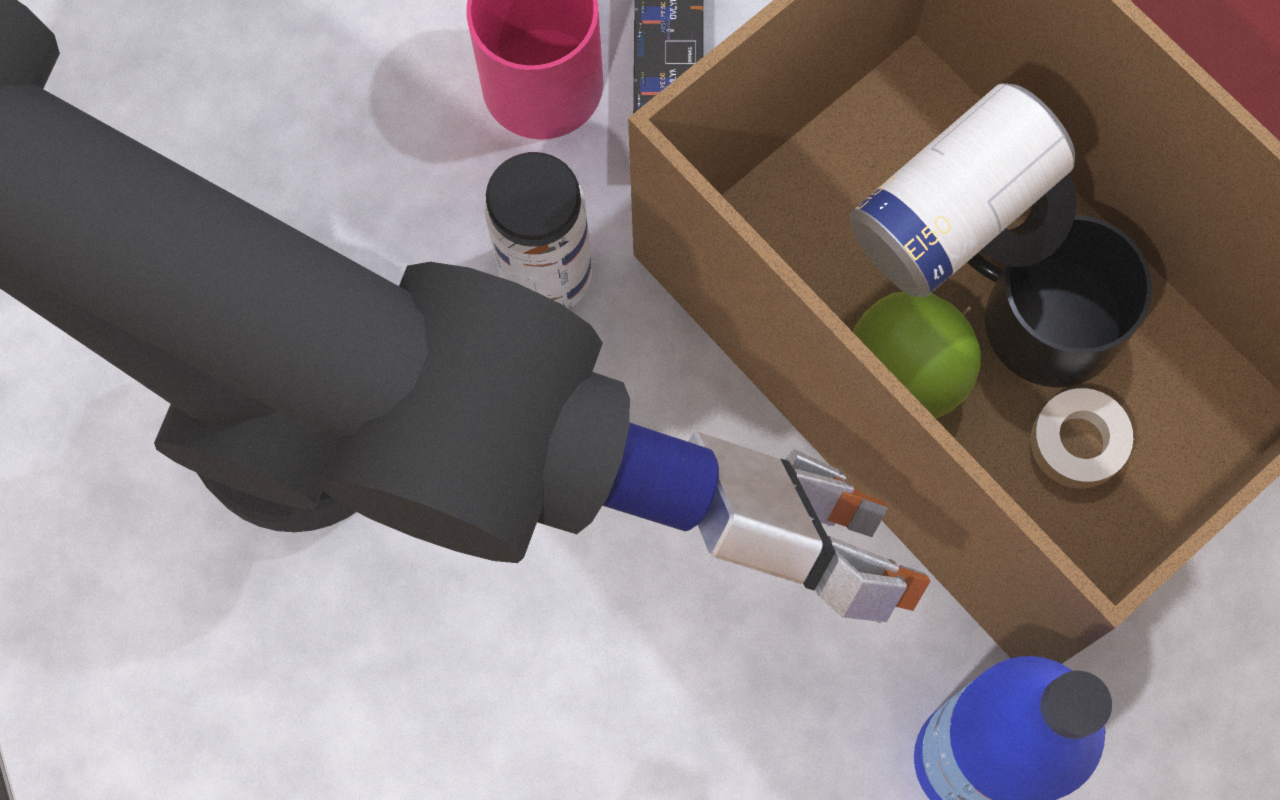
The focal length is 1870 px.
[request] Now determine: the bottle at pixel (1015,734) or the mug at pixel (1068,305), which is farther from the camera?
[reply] The mug.
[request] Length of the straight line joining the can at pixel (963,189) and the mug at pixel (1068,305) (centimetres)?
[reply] 21.2 cm.
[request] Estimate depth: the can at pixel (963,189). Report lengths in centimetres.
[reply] 105.5 cm.
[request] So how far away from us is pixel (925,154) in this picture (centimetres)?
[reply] 107.4 cm.
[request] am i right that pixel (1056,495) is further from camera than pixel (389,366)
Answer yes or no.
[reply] Yes.
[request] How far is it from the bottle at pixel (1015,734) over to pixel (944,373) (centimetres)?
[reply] 27.9 cm.
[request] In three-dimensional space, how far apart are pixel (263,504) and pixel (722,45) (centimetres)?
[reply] 40.5 cm.
